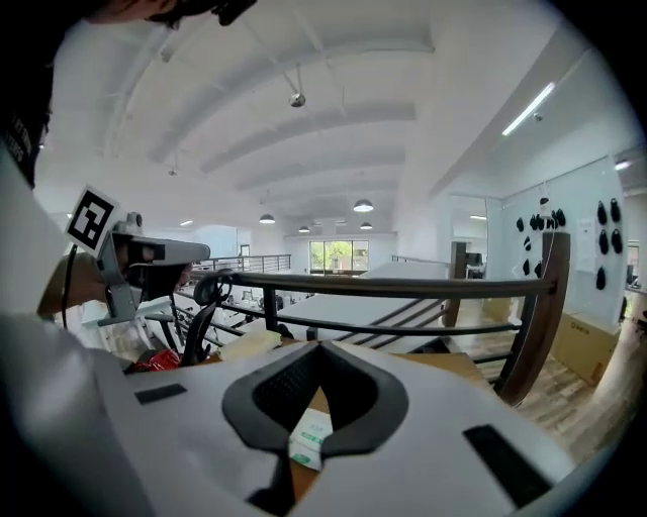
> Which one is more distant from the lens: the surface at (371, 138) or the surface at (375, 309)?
The surface at (371, 138)
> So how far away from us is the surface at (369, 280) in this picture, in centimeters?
61cm
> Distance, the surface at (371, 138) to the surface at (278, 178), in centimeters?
301cm
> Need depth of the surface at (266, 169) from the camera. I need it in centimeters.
392cm
